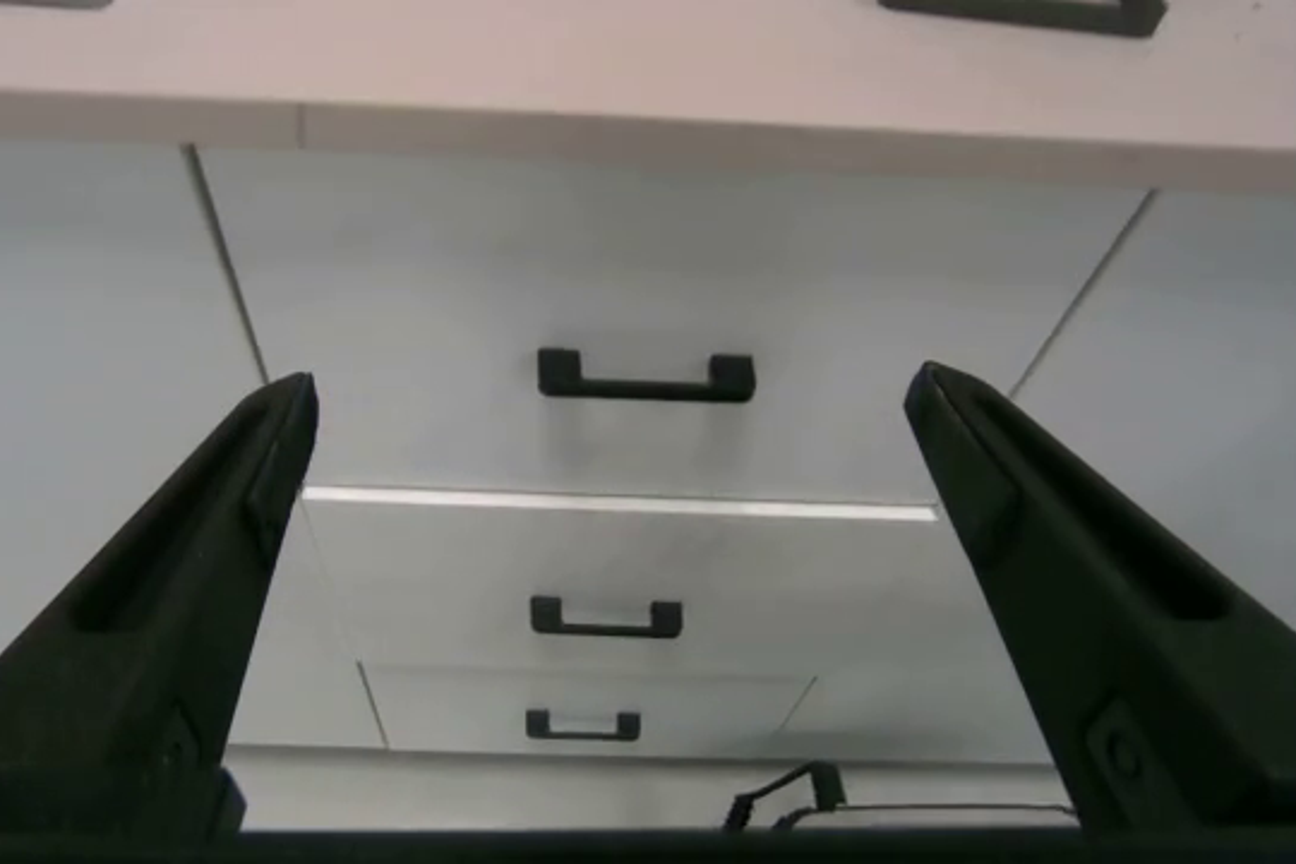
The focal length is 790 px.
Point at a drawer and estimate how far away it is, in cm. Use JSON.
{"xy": [433, 265], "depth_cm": 32.7}
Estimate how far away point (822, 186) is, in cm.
29.6
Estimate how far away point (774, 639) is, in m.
0.574
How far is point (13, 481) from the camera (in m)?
0.453
